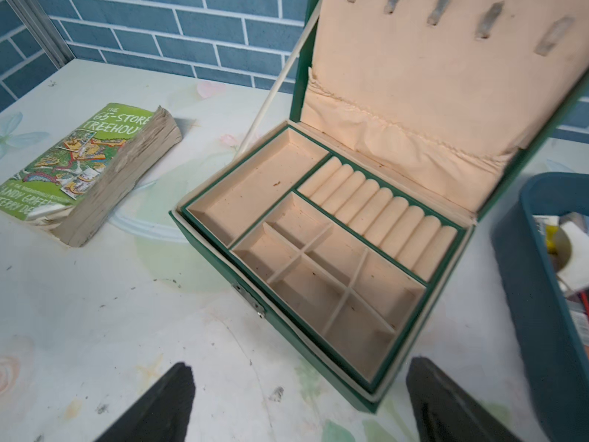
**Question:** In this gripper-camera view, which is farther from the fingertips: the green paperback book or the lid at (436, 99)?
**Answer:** the green paperback book

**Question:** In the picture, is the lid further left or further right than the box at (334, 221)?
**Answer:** right

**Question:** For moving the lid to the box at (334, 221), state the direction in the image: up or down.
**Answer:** down

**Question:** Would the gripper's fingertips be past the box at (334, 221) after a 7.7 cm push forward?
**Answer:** no

